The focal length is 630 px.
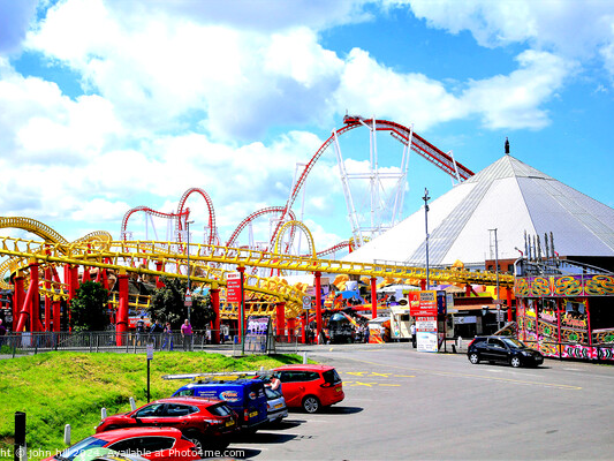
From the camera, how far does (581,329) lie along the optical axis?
34.8m

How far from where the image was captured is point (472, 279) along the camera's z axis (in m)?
70.6

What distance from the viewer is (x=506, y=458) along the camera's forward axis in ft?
41.5

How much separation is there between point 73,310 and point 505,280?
4445cm

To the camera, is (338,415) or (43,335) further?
(43,335)

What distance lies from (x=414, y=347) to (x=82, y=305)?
26704 mm

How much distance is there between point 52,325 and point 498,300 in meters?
43.9

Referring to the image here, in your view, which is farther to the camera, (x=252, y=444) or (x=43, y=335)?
(x=43, y=335)

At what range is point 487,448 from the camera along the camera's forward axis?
44.5 feet

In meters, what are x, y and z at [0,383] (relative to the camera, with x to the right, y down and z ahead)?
(-9.27, 4.62, 19.05)

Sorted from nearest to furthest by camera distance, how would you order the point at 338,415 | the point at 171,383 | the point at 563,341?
1. the point at 338,415
2. the point at 171,383
3. the point at 563,341

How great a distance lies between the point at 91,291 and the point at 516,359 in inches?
1379

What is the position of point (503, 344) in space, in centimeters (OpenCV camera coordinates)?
(1008, 581, 3251)

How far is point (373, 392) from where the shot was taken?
78.6 feet

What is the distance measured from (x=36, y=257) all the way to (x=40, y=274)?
81.7 ft

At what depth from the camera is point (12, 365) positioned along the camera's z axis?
21726 millimetres

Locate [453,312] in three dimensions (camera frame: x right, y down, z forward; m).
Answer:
(13.77, 7.76, 59.74)

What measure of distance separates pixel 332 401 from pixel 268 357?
11.7m

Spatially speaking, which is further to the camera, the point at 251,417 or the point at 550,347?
the point at 550,347

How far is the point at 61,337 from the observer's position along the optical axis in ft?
90.4

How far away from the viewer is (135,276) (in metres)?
68.4

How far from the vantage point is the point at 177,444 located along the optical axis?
10.8 m

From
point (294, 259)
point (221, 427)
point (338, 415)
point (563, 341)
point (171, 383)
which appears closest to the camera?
point (221, 427)
